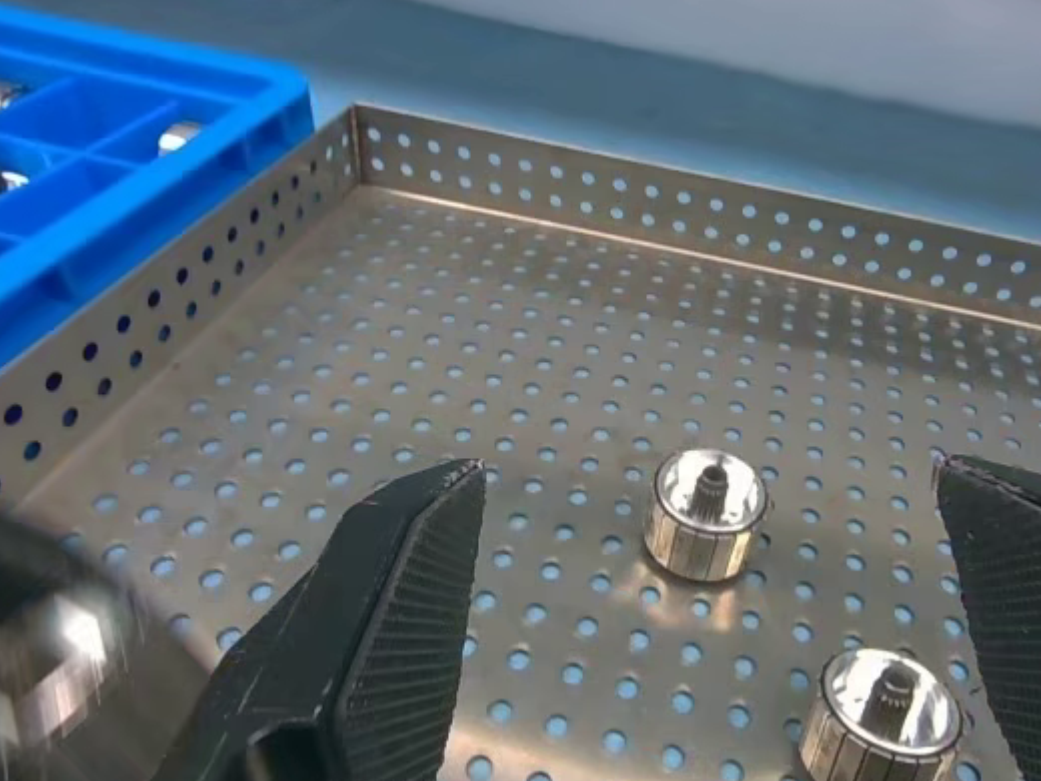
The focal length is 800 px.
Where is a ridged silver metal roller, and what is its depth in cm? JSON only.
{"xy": [881, 733], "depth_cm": 18.9}
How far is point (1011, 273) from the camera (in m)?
0.37
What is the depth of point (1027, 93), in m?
0.58
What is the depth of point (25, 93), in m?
0.38
